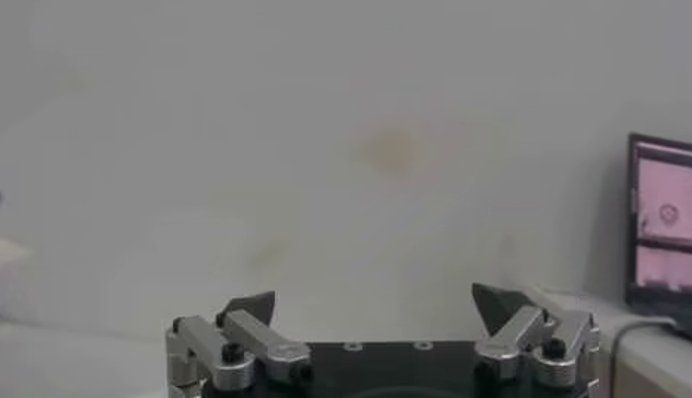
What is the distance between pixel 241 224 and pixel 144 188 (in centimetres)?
14.6

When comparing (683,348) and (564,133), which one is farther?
(564,133)

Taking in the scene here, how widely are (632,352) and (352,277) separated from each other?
1.224ft

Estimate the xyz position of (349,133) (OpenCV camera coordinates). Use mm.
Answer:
(5, -96, 719)

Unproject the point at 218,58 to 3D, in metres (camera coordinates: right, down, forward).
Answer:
(-0.183, -0.201, 0.695)

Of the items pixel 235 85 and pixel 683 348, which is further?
pixel 235 85

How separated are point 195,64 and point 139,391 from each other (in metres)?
0.43

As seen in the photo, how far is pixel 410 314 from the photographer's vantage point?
2.446 ft

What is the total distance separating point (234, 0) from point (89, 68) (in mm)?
225

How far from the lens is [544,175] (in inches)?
29.73

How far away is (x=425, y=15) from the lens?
71.9 centimetres

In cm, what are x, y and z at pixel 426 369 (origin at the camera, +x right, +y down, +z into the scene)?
(2.5, 5.3, 15.5)

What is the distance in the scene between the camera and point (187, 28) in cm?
68.9

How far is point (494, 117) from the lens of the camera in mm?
740

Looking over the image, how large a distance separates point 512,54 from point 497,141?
136mm

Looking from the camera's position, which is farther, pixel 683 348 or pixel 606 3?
pixel 606 3

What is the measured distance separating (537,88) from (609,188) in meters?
0.20

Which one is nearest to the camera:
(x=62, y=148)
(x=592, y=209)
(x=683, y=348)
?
(x=683, y=348)

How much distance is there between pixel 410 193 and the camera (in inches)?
28.90

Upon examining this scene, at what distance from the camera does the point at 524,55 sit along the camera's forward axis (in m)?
0.74

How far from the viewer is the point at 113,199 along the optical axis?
69.4cm

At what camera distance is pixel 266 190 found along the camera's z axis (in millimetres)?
712

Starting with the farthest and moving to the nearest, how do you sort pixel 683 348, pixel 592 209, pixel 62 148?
pixel 592 209
pixel 62 148
pixel 683 348
